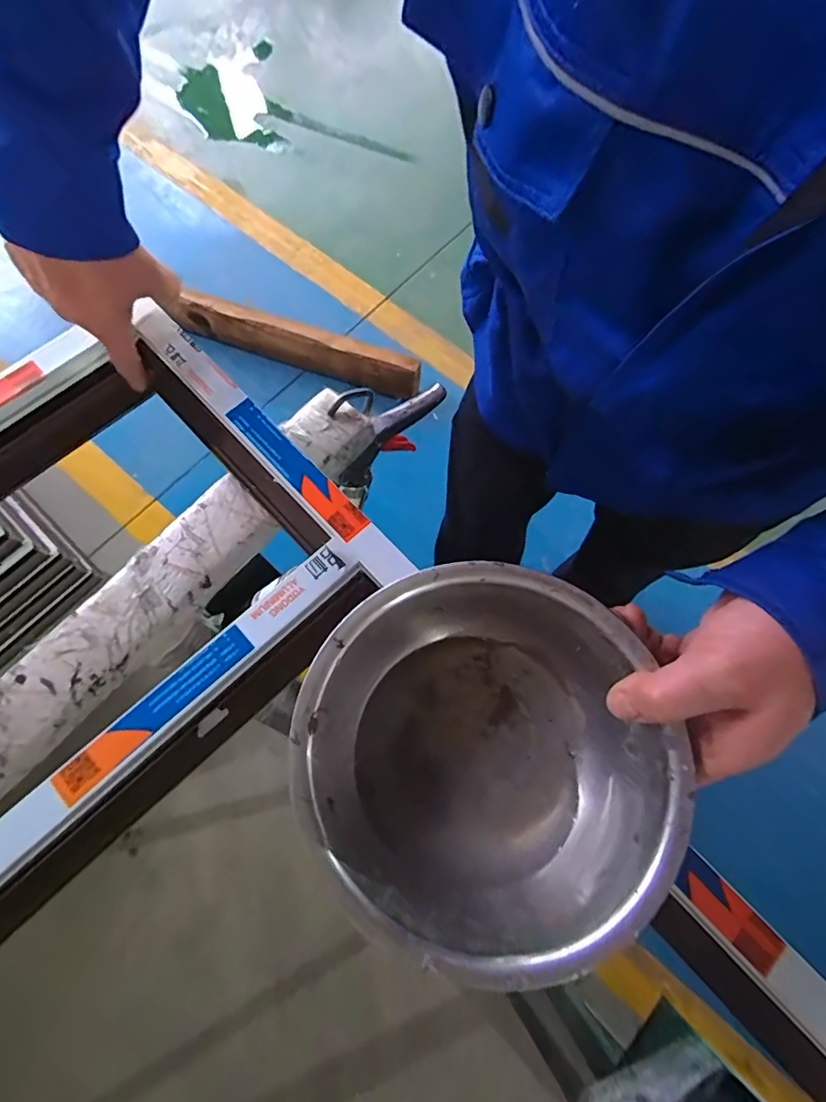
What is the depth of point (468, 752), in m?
0.252
